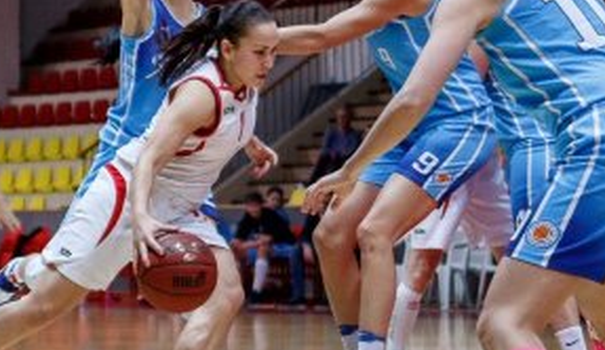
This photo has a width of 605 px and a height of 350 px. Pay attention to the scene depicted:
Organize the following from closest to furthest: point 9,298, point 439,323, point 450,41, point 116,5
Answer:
point 450,41 < point 9,298 < point 439,323 < point 116,5

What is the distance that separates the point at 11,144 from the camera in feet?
84.8

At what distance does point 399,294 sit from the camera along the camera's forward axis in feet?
29.1

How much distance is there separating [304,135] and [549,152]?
625 inches

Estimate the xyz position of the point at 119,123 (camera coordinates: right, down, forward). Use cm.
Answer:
(-70, -20, 730)

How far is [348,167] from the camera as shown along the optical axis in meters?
5.28

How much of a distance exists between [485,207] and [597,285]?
3581mm

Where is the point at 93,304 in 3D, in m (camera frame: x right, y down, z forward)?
(-2.18, 1.35, 19.86)

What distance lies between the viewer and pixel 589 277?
4.82 meters

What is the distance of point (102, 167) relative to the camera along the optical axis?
23.1 feet

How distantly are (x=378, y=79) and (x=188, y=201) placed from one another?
16487 millimetres

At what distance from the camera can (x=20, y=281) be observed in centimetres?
746

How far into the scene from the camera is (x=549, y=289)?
482 centimetres

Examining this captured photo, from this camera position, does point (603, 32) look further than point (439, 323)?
No

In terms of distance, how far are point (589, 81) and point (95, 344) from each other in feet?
26.4

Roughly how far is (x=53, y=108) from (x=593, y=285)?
2110cm

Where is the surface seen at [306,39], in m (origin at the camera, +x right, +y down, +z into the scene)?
(0.01, -0.46, 6.44)

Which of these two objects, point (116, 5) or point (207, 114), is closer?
point (207, 114)

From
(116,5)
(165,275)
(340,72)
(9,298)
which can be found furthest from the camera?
(116,5)

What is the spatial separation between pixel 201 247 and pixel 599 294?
156 centimetres

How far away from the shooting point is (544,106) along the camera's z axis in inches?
201

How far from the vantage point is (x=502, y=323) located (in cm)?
485
